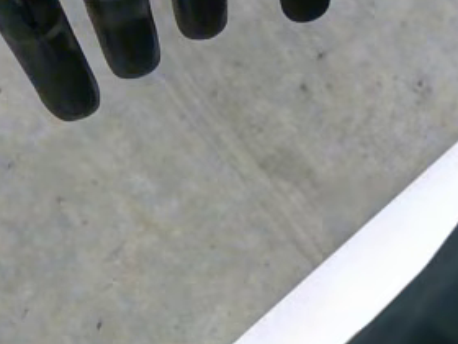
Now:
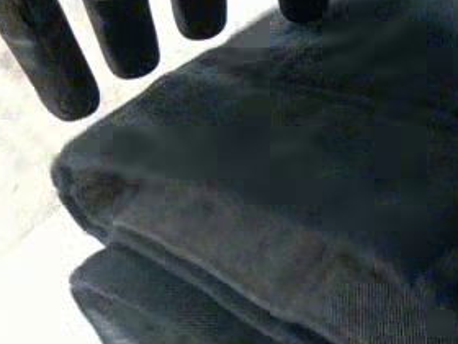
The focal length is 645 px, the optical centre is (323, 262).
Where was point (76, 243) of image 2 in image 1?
[325, 304]
